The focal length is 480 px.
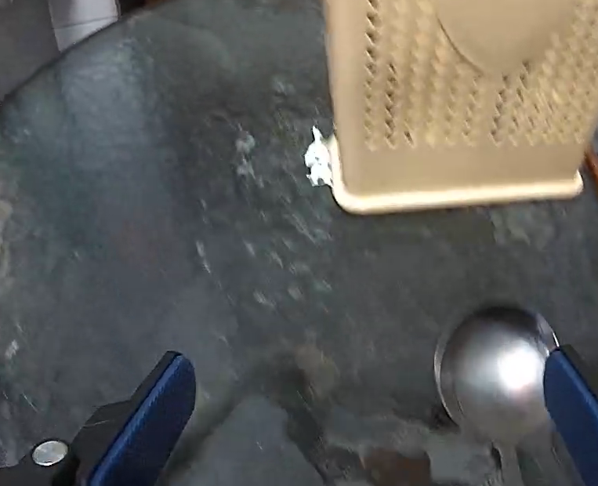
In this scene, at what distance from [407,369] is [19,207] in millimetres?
244

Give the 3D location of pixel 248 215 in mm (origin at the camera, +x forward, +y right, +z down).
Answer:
(238, -25, -13)

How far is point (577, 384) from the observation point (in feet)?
0.284

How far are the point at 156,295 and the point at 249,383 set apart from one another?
2.48 inches

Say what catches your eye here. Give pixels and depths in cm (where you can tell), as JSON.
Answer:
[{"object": "cream perforated utensil holder", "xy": [474, 38], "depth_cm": 16.3}, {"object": "round glass table", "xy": [74, 194]}, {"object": "round-bowled spoon", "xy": [490, 390], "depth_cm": 14.3}]

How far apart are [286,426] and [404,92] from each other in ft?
0.447

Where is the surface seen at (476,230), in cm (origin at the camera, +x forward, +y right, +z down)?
(21.7, 8.4, -0.6)

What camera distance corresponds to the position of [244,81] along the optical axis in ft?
1.115

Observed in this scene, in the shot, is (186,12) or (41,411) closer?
(41,411)

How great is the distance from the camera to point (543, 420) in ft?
0.467

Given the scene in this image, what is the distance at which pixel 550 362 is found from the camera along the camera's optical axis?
0.336 ft

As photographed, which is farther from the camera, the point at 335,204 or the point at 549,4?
the point at 335,204

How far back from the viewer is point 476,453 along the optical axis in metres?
0.146

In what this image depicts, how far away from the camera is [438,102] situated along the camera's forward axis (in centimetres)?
18.6

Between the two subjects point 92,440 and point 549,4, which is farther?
point 549,4

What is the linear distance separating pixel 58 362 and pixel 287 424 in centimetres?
10.5

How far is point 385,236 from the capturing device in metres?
0.220

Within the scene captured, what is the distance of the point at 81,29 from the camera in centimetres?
87.3
